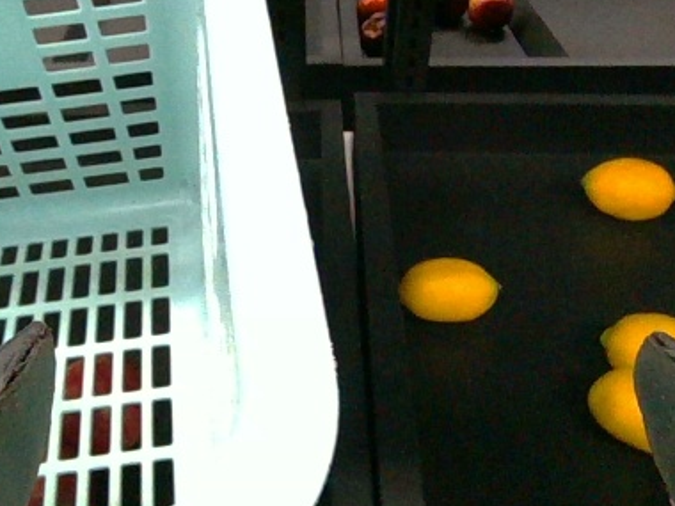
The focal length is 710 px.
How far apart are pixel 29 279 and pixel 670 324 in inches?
19.70

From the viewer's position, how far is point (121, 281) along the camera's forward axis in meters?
0.36

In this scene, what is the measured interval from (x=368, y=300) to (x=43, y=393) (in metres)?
0.51

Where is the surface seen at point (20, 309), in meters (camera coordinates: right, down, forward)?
(-0.161, 0.029, 0.351)

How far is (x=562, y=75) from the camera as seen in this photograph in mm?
904

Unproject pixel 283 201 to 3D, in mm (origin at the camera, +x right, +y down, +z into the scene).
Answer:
(-12, -12, 160)

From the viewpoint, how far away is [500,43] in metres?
1.06

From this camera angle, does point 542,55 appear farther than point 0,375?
Yes

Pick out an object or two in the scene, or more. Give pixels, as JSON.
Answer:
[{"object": "dark tray", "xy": [500, 473]}, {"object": "dark bin", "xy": [517, 382]}]

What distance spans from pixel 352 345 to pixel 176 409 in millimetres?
254

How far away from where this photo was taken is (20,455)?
0.289ft

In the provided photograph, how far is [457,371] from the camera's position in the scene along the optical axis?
0.61 m

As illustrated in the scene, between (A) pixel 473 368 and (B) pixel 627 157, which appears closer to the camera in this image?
(A) pixel 473 368

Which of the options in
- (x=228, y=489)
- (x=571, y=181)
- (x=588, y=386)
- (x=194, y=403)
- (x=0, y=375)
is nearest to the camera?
(x=0, y=375)

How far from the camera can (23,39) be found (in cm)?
29.6

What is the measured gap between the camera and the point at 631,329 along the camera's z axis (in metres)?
0.61

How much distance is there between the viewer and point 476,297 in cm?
63.9

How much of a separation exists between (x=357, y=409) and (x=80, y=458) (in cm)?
24.2
